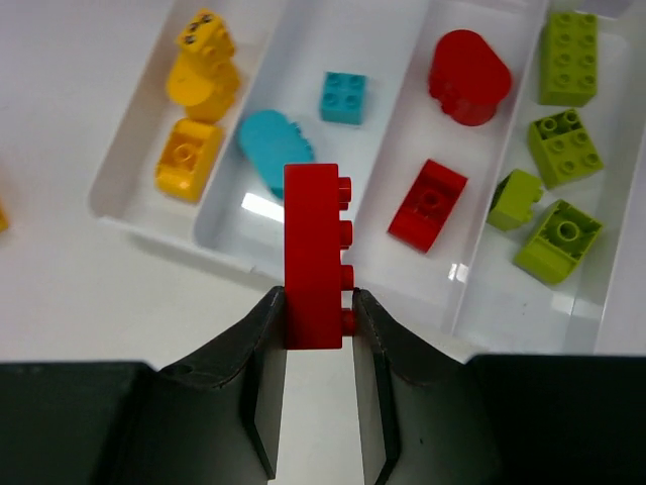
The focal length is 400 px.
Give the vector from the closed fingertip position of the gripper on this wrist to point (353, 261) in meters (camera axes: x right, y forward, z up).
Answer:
(0.025, 0.138, 0.006)

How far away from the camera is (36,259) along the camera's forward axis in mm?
320

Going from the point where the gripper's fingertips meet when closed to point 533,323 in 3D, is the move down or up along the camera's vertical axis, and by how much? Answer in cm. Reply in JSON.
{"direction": "down", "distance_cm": 3.5}

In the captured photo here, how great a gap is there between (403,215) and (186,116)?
0.195 metres

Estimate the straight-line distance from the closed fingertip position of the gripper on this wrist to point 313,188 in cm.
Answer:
4.1

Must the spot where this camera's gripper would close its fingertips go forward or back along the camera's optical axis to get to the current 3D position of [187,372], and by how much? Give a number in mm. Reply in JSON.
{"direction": "back", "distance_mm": 77}

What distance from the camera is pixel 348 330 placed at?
0.135 m

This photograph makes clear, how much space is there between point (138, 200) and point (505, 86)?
284mm

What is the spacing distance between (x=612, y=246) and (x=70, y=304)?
38.5cm

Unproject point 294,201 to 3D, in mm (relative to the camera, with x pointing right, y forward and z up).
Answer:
(-9, 136, 13)

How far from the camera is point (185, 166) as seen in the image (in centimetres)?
29.9

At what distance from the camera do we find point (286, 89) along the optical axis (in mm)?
319

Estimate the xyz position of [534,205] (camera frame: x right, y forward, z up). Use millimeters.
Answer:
(152, 279, 25)

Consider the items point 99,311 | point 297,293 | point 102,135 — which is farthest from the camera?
point 102,135

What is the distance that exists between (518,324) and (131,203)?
0.985ft

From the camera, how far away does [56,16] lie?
367 mm

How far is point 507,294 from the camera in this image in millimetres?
272

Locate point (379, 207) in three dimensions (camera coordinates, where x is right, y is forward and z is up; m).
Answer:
(0.044, 0.293, 0.024)

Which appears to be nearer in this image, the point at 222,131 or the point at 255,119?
the point at 255,119

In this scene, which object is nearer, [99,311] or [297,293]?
[297,293]

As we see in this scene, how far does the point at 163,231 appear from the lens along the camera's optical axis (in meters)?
0.310

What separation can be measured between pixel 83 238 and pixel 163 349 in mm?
114

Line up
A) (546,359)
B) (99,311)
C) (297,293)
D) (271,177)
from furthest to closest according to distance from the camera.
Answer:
(99,311) → (271,177) → (297,293) → (546,359)

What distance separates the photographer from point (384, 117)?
30.6 cm

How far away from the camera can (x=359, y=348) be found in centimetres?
11.3

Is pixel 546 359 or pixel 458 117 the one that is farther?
pixel 458 117
